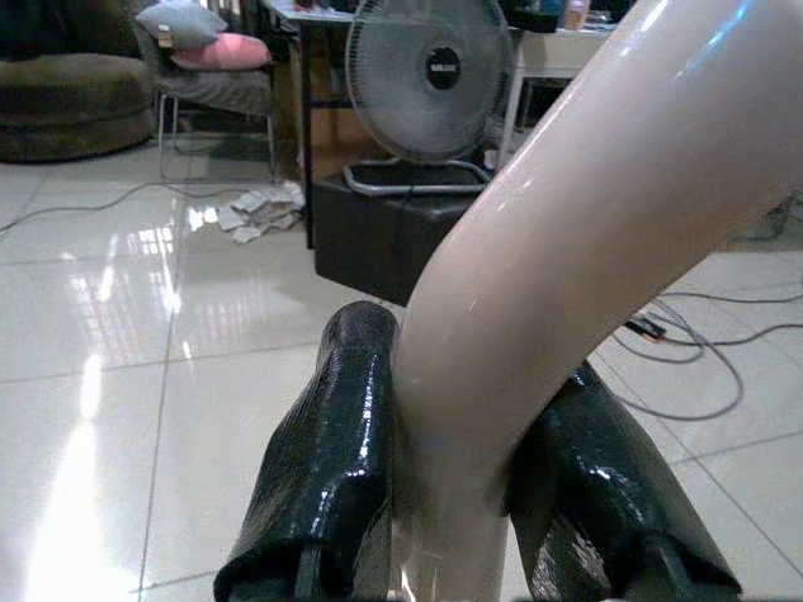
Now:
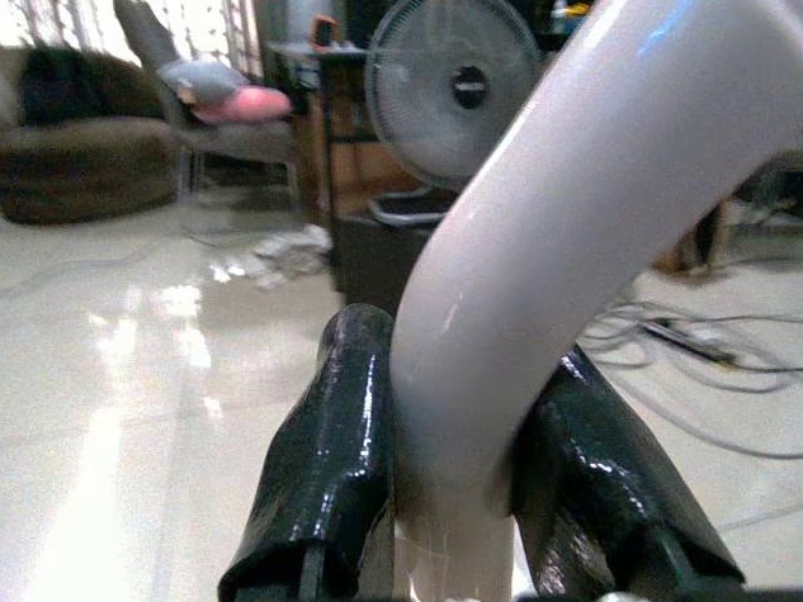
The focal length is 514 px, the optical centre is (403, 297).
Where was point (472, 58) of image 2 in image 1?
[448, 40]
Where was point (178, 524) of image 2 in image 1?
[163, 459]
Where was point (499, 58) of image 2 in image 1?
[473, 42]
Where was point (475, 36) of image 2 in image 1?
[451, 16]
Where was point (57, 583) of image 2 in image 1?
[59, 504]
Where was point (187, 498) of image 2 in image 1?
[170, 437]
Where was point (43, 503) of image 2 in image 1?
[40, 437]
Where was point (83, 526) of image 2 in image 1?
[78, 458]
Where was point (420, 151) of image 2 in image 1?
[394, 125]
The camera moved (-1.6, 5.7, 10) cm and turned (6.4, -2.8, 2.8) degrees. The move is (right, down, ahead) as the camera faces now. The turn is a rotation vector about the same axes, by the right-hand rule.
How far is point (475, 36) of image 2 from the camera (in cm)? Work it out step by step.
In image 1: (451, 16)
Lens distortion: small
Corrected for the turn = (451, 16) rotated by (-6.4, 2.8, -2.8) degrees = (461, 83)
Shift in y = 83 - 36 = 47 px
Pixels from centre = 83 - 297 = -214 px
Depth = (focal length * move down - pixels from centre * move ahead) / shift = (514 * 5.7 - (-214) * 10) / 47 = (2929.8 - (-2140)) / 47 = 5069.8 / 47 = 107.9 cm
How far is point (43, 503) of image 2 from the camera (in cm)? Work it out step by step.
In image 1: (40, 437)
Lens distortion: small
Corrected for the turn = (40, 437) rotated by (-6.4, 2.8, -2.8) degrees = (72, 512)
Shift in x = 72 - 43 = 29 px
Pixels from centre = 72 - 403 = -331 px
Depth = (focal length * move right - pixels from centre * move ahead) / shift = (514 * (-1.6) - (-331) * 10) / 29 = (-822.4 - (-3310)) / 29 = 2487.6 / 29 = 85.8 cm
